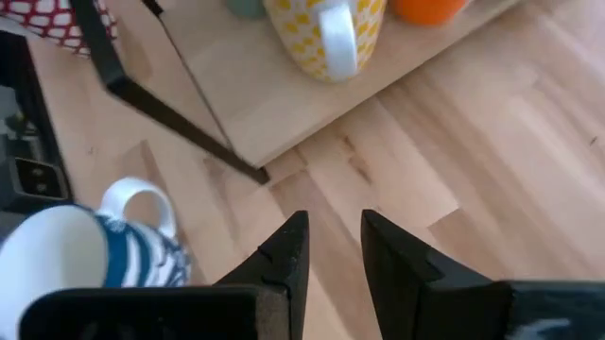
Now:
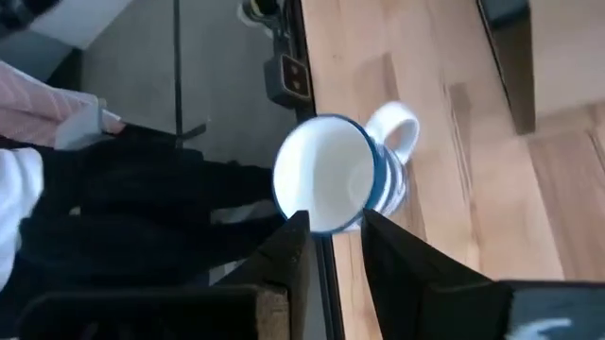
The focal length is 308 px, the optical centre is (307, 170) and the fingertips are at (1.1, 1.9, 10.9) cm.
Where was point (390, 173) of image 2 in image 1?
[138, 248]
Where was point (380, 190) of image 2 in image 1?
[122, 268]
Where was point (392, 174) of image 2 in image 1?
[142, 248]
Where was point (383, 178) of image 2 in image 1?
[123, 255]
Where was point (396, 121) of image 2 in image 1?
[130, 194]
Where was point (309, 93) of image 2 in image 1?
[65, 192]
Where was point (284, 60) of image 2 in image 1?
[19, 164]
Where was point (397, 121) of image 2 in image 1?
[131, 193]
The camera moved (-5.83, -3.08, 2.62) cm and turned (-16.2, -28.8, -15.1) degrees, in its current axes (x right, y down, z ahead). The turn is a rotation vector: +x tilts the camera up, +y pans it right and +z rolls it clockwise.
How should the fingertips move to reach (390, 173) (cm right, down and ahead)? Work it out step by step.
In image 1: (138, 248)
Lens distortion: small
With the camera's turn undone = (138, 248) rotated by (16.2, 28.8, 15.1) degrees = (306, 133)
Shift in x = 306 - 390 = -84 px
Pixels from centre = 306 - 307 = -1 px
Depth = (focal length * move right - pixels from centre * move ahead) / shift = (308 * (-5.83) - (-1) * 2.62) / (-84) = (-1795.64 - (-2.62)) / (-84) = -1793.02 / (-84) = 21.3 cm
Right of the camera = (x - centre x) * depth / focal length = (390 - 307) * 21.3 / 308 = 5.7 cm
Down from the camera = (y - centre y) * depth / focal length = (173 - 170) * 21.3 / 308 = 0.2 cm
Offset = (right, down, depth) - fingertips = (5.7, 0.2, 21.3) - (1.1, 1.9, 10.9) = (4.6, -1.7, 10.4) cm
If I closed now, would that point be between the fingertips? no
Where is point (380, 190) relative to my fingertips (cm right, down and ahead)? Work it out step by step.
In image 1: (122, 268)
Lens distortion: small
With the camera's turn undone = (122, 268) rotated by (16.2, 28.8, 15.1) degrees = (292, 146)
Shift in x = 292 - 380 = -88 px
Pixels from centre = 292 - 307 = -15 px
Depth = (focal length * move right - pixels from centre * move ahead) / shift = (308 * (-5.83) - (-15) * 2.62) / (-88) = (-1795.64 - (-39.3)) / (-88) = -1756.34 / (-88) = 20.0 cm
Right of the camera = (x - centre x) * depth / focal length = (380 - 307) * 20.0 / 308 = 4.7 cm
Down from the camera = (y - centre y) * depth / focal length = (190 - 170) * 20.0 / 308 = 1.3 cm
Offset = (right, down, depth) - fingertips = (4.7, 1.3, 20.0) - (1.1, 1.9, 10.9) = (3.6, -0.6, 9.1) cm
If I closed now, would that point be between the fingertips? no
